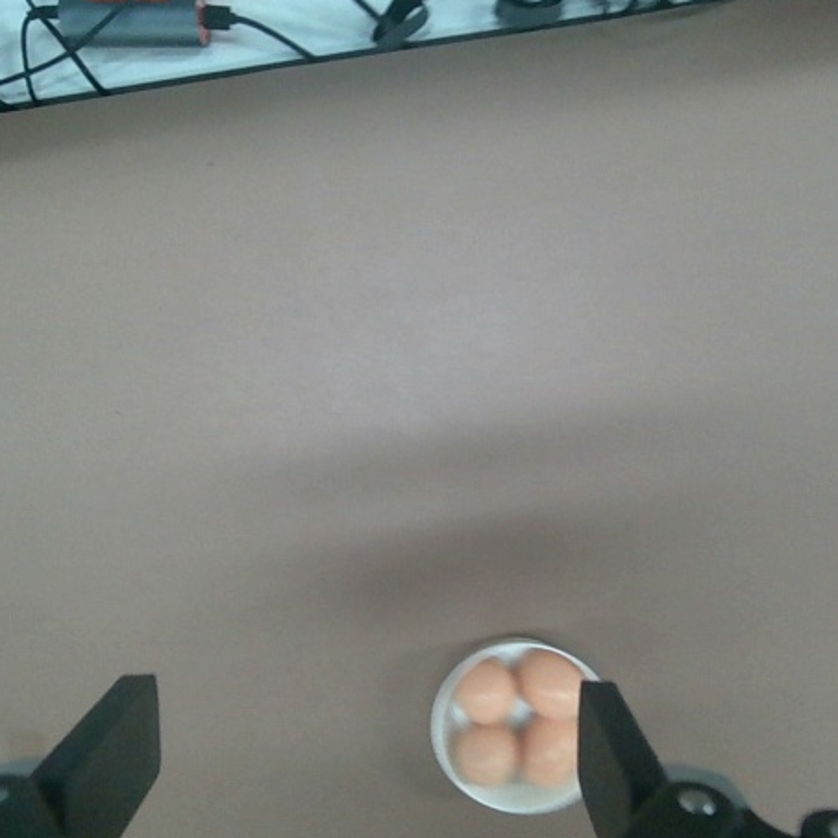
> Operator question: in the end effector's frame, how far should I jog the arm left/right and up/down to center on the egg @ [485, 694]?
5.5 centimeters to the right; 14.6 centimeters down.
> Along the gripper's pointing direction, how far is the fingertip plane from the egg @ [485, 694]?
29.5 centimeters.
